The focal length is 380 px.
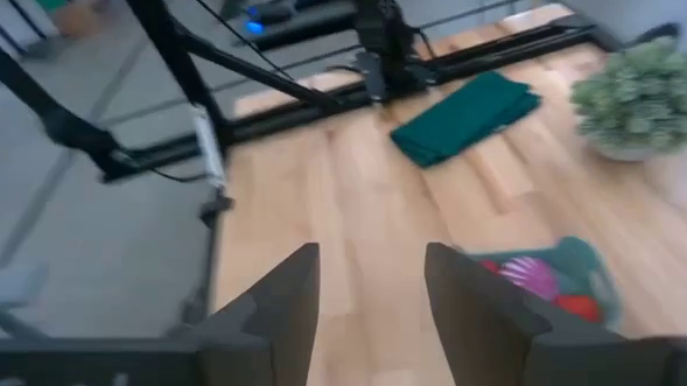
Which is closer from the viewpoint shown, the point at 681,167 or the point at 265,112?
the point at 681,167

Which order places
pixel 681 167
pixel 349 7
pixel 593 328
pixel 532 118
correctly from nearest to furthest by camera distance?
pixel 593 328
pixel 681 167
pixel 532 118
pixel 349 7

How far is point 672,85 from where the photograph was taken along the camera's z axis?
40.5cm

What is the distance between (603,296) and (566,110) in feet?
1.134

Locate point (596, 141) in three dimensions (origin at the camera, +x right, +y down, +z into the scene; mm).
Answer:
(324, -66, 480)

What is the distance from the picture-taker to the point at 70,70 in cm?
410.9

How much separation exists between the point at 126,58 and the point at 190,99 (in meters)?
3.997

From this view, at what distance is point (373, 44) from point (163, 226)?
1692 mm

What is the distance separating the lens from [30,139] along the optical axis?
319.4 centimetres

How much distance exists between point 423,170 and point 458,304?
0.513m

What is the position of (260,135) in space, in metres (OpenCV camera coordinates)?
(-0.167, -0.115, 0.761)

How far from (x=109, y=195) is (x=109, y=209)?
14.0 cm

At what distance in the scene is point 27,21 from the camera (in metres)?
4.475

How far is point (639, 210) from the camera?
45.1 centimetres

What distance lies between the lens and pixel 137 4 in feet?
1.832

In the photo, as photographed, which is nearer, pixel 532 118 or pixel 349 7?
pixel 532 118

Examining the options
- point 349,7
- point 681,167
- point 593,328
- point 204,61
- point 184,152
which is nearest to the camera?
point 593,328

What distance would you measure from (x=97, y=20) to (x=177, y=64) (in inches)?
208.27

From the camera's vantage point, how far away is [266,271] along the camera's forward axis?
0.532 meters

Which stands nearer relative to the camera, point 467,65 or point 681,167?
point 681,167

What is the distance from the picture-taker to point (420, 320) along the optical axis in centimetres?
42.8

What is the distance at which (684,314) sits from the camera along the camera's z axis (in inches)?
14.52

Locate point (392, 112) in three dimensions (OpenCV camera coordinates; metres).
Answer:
(0.092, -0.150, 0.706)
